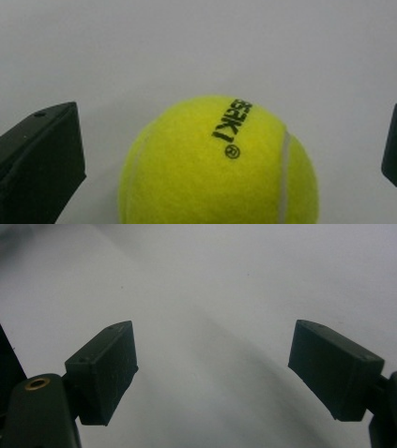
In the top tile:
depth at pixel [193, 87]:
16.2 centimeters.
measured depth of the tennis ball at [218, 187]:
7.7 centimeters.
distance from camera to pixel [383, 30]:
21.5 centimeters.
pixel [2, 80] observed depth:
14.1 centimeters.
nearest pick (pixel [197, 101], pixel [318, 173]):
Pixel [197, 101].
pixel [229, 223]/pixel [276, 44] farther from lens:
Pixel [276, 44].
